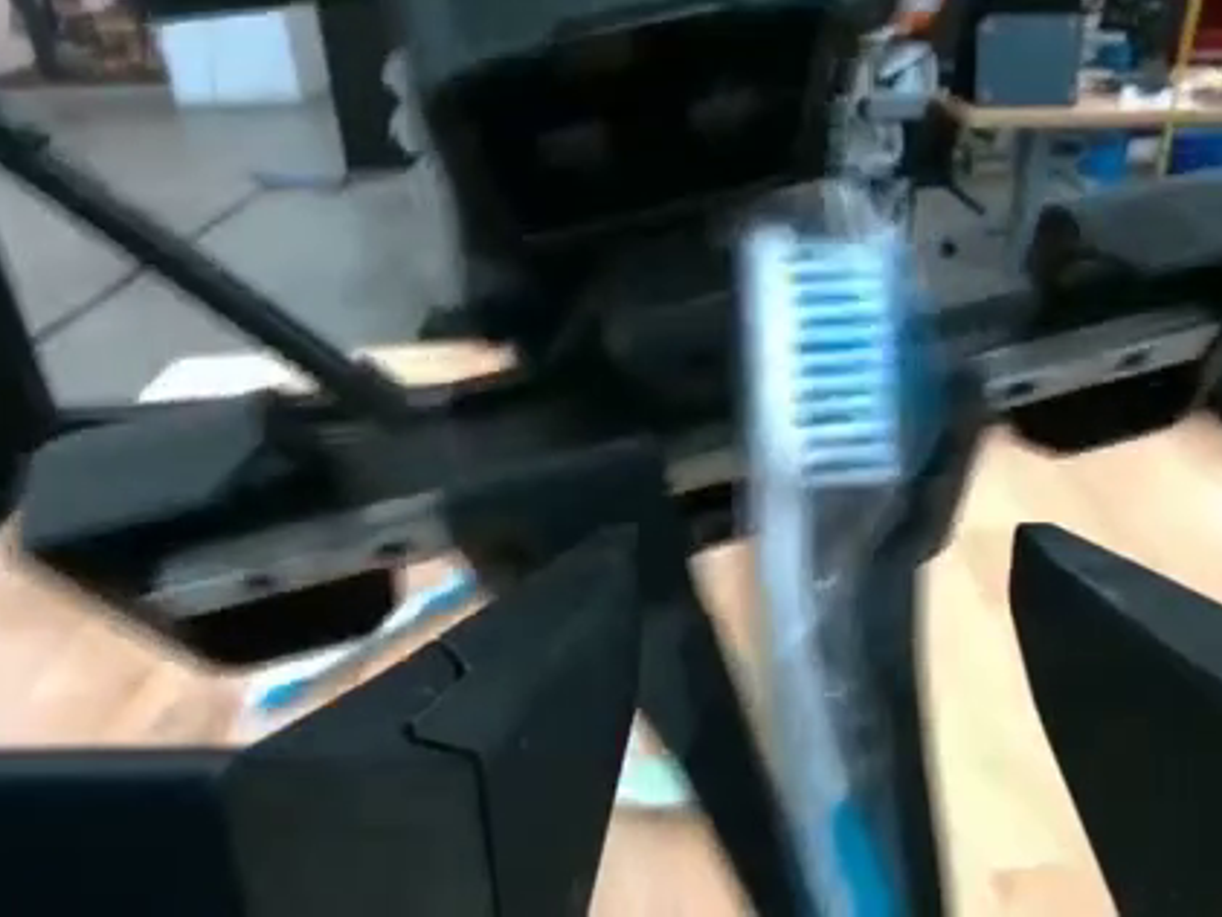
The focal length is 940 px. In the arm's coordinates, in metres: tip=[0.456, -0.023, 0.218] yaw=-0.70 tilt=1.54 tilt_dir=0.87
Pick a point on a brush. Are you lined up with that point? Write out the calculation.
Brush: at (817, 369)
Where the gripper would land if lowered vertically: (826, 557)
Offset right in the image ≈ -0.001 m
Offset up in the image ≈ 0.009 m
Image right, in the arm's axes = (cos(yaw), sin(yaw)) = (cos(-0.70), sin(-0.70)) = (0.765, -0.644)
Image up, in the arm's axes = (-sin(yaw), cos(yaw)) = (0.644, 0.765)
Move = offset right × image right + offset up × image up = -0.001 × (0.765, -0.644) + 0.009 × (0.644, 0.765) = (0.005, 0.008) m
Goal = tip + move = (0.456, -0.023) + (0.005, 0.008) = (0.461, -0.015) m
Distance to move = √(0.005² + 0.008²) = 0.009 m
Lined up (within 0.02 m)? 0.009 < 0.02, so yes
